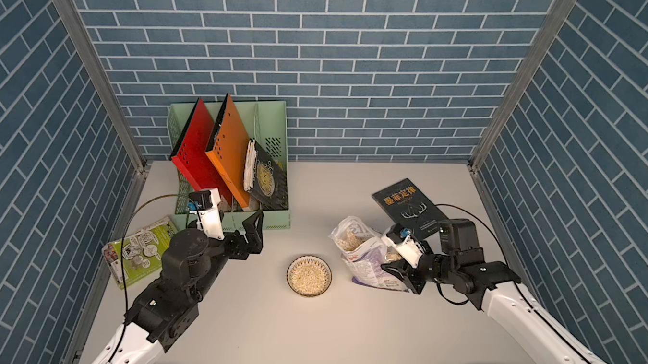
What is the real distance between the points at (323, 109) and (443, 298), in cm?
64.3
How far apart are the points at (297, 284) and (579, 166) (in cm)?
73.0
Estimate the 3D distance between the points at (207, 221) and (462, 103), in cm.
87.8
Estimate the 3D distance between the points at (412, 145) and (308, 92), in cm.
42.8
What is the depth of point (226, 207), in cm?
102.6
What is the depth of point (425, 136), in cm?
118.8
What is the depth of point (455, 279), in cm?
62.4
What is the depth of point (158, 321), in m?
0.509
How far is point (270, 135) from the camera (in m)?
1.103
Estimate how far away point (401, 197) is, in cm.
112.4
